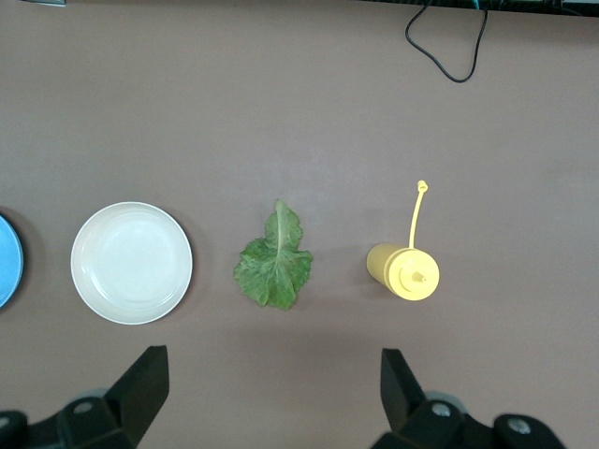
[request] In standard pixel coordinates, does the green lettuce leaf have a smaller x-coordinate than the yellow squeeze bottle @ (404, 271)?
[reply] Yes.
[request] If I exchange the positions of the yellow squeeze bottle @ (404, 271) and the green lettuce leaf, which way does the green lettuce leaf travel in this photo, left or right?
[reply] Right.
